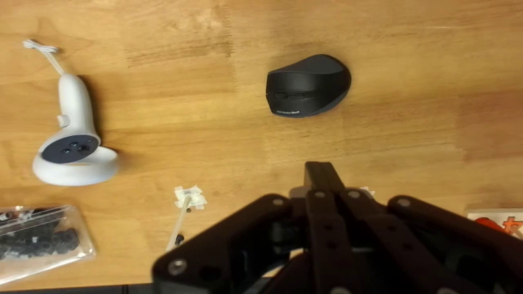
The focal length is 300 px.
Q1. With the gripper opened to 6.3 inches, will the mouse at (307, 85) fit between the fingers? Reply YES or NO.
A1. YES

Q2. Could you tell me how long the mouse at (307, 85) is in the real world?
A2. approximately 4.1 inches

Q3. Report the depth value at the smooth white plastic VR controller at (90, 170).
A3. approximately 14.4 inches

